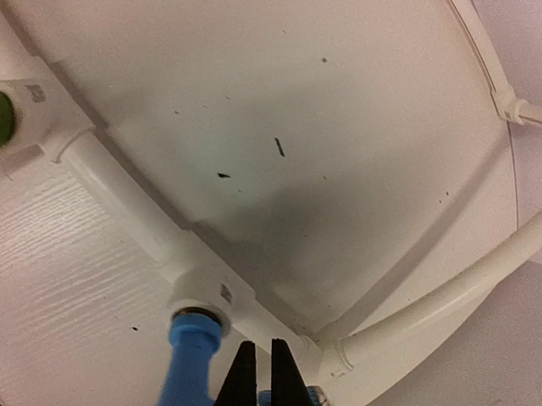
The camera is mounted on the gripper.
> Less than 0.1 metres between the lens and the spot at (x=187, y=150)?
nope
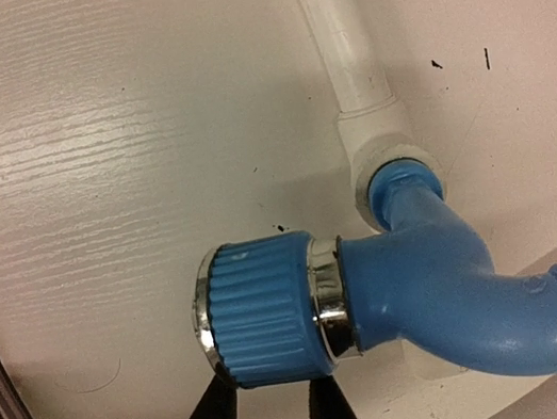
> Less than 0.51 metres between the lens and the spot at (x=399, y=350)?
yep
